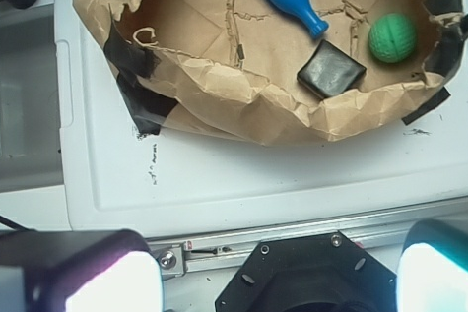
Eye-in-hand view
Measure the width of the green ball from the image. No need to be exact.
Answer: 0.04 metres
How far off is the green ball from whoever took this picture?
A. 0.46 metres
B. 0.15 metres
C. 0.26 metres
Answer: C. 0.26 metres
